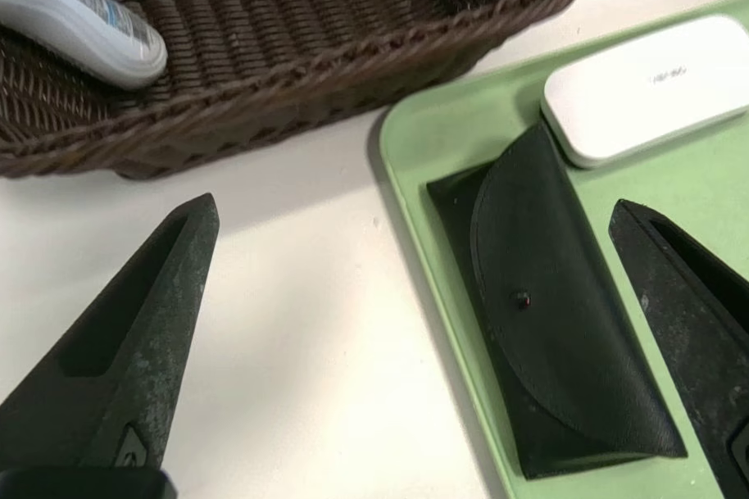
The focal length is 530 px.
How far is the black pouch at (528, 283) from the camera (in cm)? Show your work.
Actual size ≈ 15.7 cm
Opposite edges: (479, 167), (605, 464)
Size in the image = √((605 − 479)² + (464 − 167)²) = 323 px
Distance from the camera = focal length × actual size ÷ size in the image = 530 × 15.7 ÷ 323 = 25.8 cm
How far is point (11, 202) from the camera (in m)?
0.32
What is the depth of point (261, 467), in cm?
26.6
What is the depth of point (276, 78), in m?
0.23
